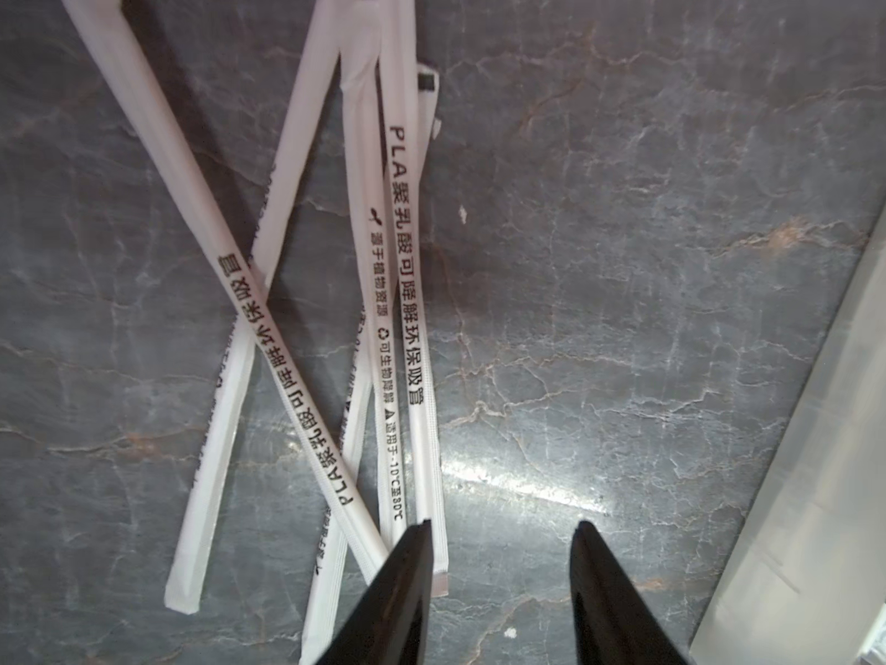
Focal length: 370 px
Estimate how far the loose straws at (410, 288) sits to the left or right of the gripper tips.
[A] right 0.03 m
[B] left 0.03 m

[B] left 0.03 m

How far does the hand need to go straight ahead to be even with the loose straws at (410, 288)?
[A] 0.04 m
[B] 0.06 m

[B] 0.06 m

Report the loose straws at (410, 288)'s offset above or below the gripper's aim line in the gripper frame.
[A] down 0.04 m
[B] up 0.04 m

[B] up 0.04 m

